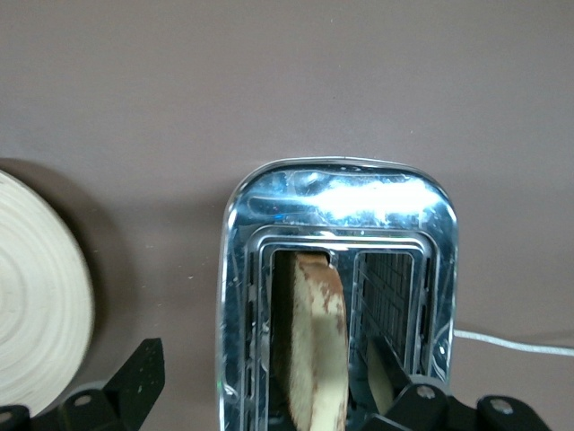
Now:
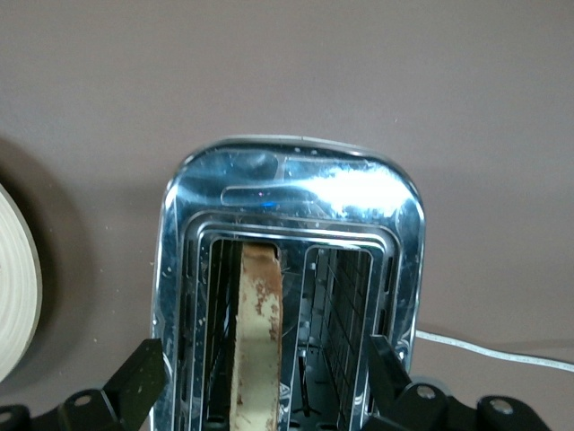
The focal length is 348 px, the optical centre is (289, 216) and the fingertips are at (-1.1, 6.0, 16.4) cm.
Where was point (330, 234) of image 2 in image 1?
[374, 240]
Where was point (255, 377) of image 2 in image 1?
[328, 366]
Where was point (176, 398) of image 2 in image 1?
[244, 394]
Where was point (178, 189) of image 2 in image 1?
[240, 208]
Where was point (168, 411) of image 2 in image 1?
[237, 407]
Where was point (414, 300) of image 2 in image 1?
[451, 297]
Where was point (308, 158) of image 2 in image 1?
[353, 175]
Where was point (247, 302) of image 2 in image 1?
[315, 303]
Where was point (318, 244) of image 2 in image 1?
[365, 250]
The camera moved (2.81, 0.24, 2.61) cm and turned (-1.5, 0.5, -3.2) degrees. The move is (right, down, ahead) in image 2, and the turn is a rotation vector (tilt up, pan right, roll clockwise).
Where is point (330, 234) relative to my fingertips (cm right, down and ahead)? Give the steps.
Same point in image 1: (374, 240)
Lens distortion: small
Without the rotation = (374, 240) rotated by (1.5, -0.5, 3.2) degrees = (369, 235)
Shift in x = 369 - 330 = 39 px
Pixels from centre = 369 - 289 = 80 px
Depth = (focal length * move right - pixels from centre * move ahead) / shift = (348 * 2.81 - 80 * 2.61) / 39 = (977.88 - 208.8) / 39 = 769.08 / 39 = 19.7 cm
Right of the camera = (x - centre x) * depth / focal length = (330 - 289) * 19.7 / 348 = 2.3 cm
Down from the camera = (y - centre y) * depth / focal length = (234 - 216) * 19.7 / 348 = 1.0 cm
From the fingertips = (right, down, depth) - fingertips = (2.3, 1.0, 19.7) - (-1.1, 6.0, 16.4) = (3.4, -5.0, 3.3) cm
Between the fingers? no
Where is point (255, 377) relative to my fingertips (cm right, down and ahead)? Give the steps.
Same point in image 1: (328, 366)
Lens distortion: small
Without the rotation = (328, 366) rotated by (1.5, -0.5, 3.2) degrees = (316, 357)
Shift in x = 316 - 255 = 61 px
Pixels from centre = 316 - 289 = 27 px
Depth = (focal length * move right - pixels from centre * move ahead) / shift = (348 * 2.81 - 27 * 2.61) / 61 = (977.88 - 70.47) / 61 = 907.41 / 61 = 14.9 cm
Right of the camera = (x - centre x) * depth / focal length = (255 - 289) * 14.9 / 348 = -1.5 cm
Down from the camera = (y - centre y) * depth / focal length = (377 - 216) * 14.9 / 348 = 6.9 cm
From the fingertips = (right, down, depth) - fingertips = (-1.5, 6.9, 14.9) - (-1.1, 6.0, 16.4) = (-0.4, 0.9, -1.5) cm
Between the fingers? yes
